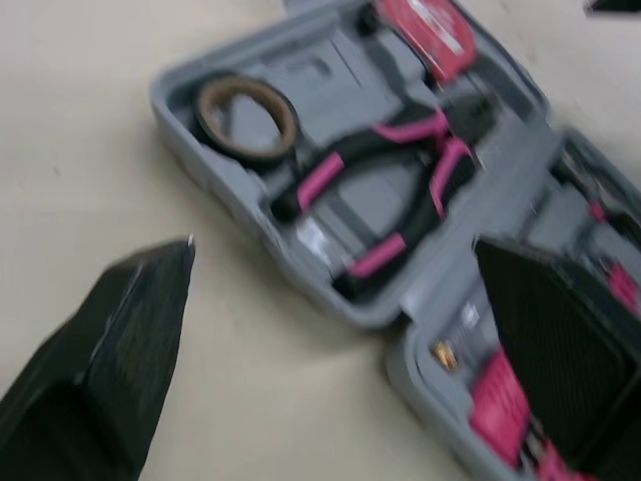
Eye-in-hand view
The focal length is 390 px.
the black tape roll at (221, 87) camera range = 16.3 centimeters.
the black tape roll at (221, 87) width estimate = 4.5 centimeters.
